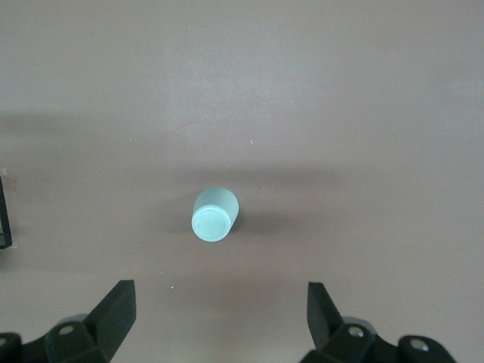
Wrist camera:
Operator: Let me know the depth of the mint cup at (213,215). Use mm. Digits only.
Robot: 415
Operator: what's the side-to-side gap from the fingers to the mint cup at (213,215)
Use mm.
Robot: left by 30
